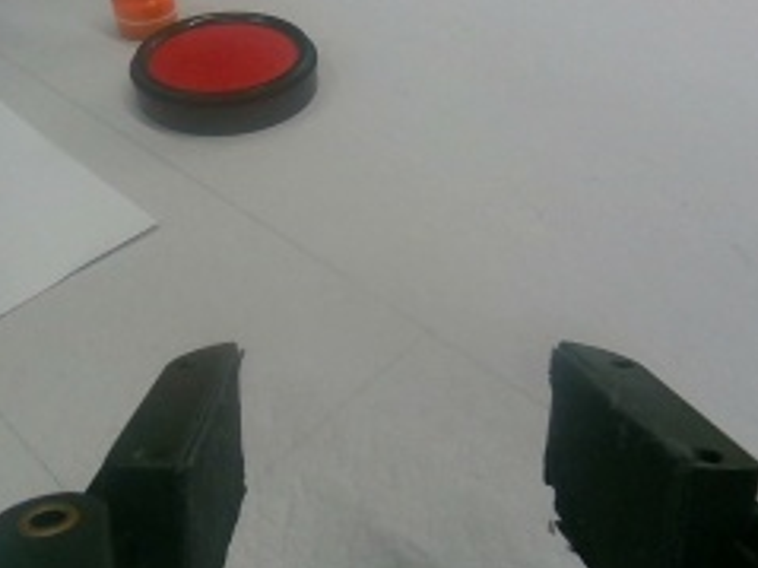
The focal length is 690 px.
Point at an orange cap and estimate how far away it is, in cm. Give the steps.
Position in the image: (141, 20)
Opposite edges: (115, 9), (176, 9)
Span in the image = 176 - 115 = 61 px
Real span ≈ 2.4 cm
Distance from the camera = focal length * real span / span in the image = 690 * 2.4 / 61 = 27.1 cm
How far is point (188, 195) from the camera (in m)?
0.220
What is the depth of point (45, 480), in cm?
15.4
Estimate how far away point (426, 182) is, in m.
0.221
